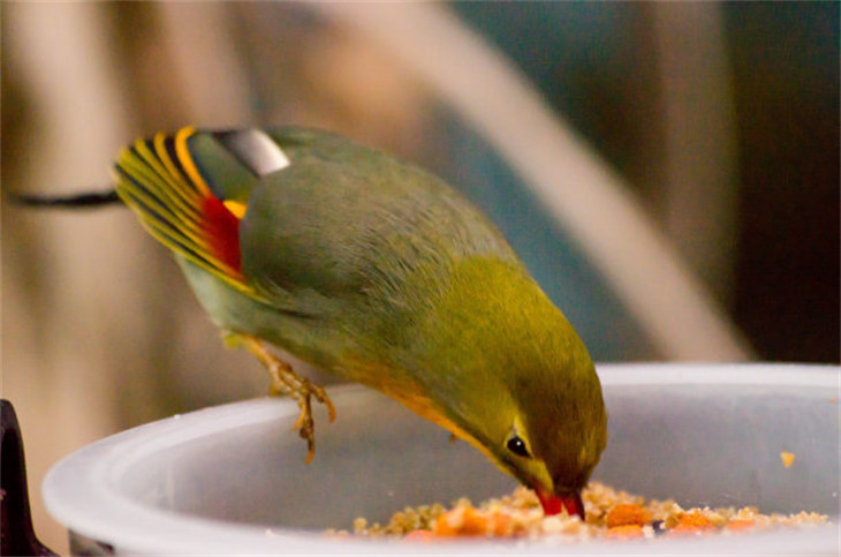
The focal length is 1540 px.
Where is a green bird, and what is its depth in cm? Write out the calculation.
Pixel: (370, 290)
Edge pixels: (135, 142), (605, 437)
Size in pixels = sqrt((605 - 135)^2 + (437 - 142)^2) = 555 px
Actual size: about 10.5 cm
Depth = focal length * actual size / size in pixels = 1540 * 10.5 / 555 = 29.1 cm
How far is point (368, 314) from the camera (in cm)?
28.9
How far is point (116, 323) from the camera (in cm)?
38.0
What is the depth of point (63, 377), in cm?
37.8
